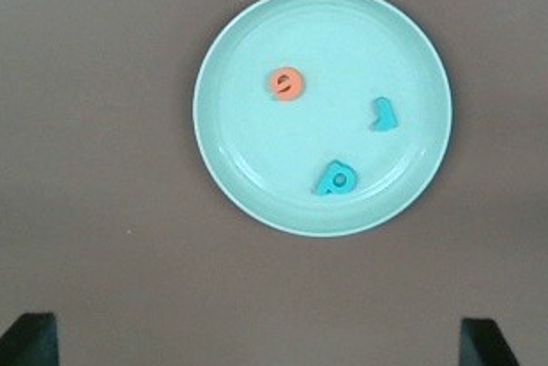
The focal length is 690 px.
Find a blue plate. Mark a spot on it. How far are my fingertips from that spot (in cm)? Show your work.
Where the fingertips would meet: pixel (265, 333), depth ~ 16.4 cm
Blue plate: pixel (370, 115), depth ~ 54.3 cm
Forward = object depth - fingertip depth = 54.3 - 16.4 = 37.9 cm
Right of the fingertips ~ 5.8 cm
Down from the fingertips ~ -3.5 cm
Total distance = sqrt(forward**2 + right**2 + down**2) = sqrt(37.9**2 + 5.8**2 + (-3.5)**2) = 38.5 cm
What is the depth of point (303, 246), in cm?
57.3
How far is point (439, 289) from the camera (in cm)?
57.6
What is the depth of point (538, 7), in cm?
52.7
